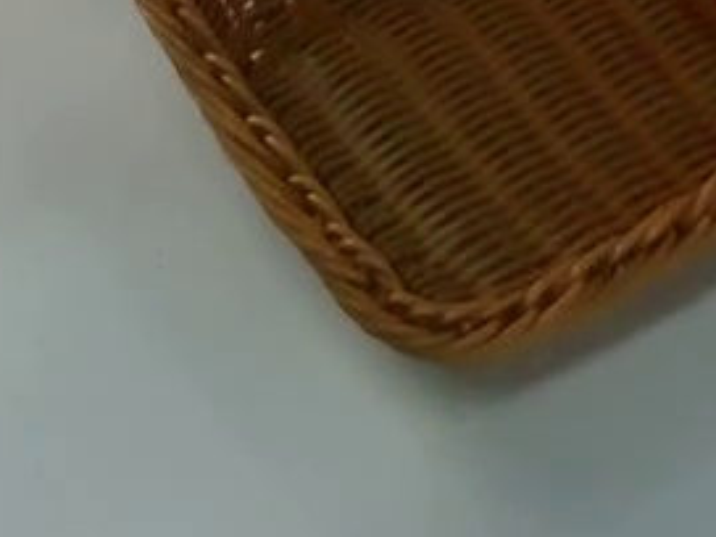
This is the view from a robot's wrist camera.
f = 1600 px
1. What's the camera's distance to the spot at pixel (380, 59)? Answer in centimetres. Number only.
53.3
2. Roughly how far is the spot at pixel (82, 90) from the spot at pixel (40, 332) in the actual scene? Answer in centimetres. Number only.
10.0
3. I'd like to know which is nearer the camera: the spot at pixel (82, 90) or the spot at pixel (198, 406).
spot at pixel (198, 406)
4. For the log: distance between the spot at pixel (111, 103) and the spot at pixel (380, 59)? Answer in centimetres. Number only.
9.2
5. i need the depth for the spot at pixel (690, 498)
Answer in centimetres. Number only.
45.5
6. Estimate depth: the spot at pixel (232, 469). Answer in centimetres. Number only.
46.1
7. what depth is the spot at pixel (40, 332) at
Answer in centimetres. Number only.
49.1
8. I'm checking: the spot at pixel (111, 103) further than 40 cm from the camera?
Yes
